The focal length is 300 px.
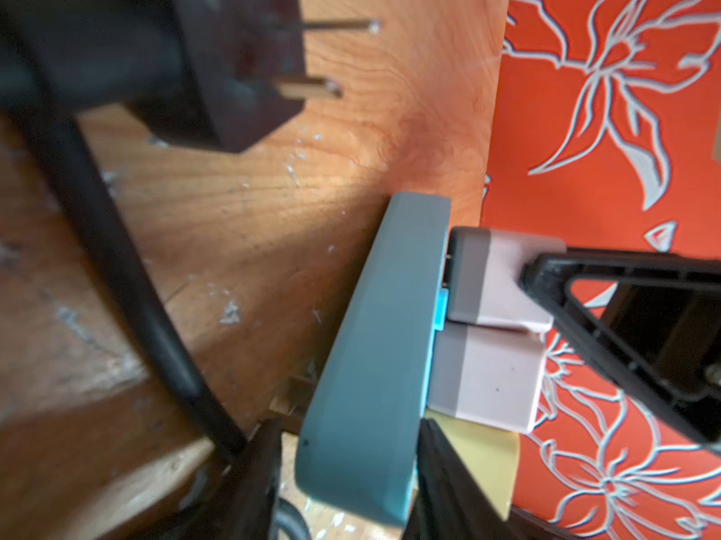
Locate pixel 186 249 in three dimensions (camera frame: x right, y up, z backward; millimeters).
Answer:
(-38, 4, -63)

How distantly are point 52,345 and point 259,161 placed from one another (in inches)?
2.14

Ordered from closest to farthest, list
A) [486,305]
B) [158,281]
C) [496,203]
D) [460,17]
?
[158,281] → [486,305] → [460,17] → [496,203]

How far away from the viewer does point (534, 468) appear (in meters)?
0.666

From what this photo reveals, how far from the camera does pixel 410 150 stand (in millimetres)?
177

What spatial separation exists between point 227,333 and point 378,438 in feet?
0.155

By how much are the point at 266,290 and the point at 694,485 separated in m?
0.797

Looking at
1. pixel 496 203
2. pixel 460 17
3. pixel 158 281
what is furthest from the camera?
pixel 496 203

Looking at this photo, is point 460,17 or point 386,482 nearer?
point 386,482

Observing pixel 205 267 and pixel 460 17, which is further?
pixel 460 17

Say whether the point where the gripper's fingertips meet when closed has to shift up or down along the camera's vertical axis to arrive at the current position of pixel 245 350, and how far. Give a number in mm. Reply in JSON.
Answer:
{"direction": "up", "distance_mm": 27}

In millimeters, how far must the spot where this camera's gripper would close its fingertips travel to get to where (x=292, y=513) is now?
42

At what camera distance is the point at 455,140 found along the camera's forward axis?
27.5 centimetres

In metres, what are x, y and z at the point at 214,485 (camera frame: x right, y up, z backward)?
(-0.041, -0.056, -0.082)

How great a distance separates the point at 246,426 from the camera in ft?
0.299

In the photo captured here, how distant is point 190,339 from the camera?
0.224ft

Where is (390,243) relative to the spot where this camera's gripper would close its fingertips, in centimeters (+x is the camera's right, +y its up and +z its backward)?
(1.8, 5.9, -3.3)

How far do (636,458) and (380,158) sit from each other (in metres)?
0.727

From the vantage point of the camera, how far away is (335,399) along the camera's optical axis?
0.085 metres

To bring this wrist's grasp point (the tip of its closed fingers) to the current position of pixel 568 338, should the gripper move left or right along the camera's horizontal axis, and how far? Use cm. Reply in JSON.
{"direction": "right", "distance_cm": 11.0}

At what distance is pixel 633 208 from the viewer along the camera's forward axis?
49.2cm

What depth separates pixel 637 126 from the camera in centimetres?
46.6

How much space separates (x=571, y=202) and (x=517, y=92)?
19.7 centimetres

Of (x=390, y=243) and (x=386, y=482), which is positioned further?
(x=390, y=243)

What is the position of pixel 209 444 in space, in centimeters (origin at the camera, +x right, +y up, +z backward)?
(-4.0, -4.3, -7.9)

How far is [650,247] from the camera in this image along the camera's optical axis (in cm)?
49.0

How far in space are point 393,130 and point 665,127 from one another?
0.528 meters
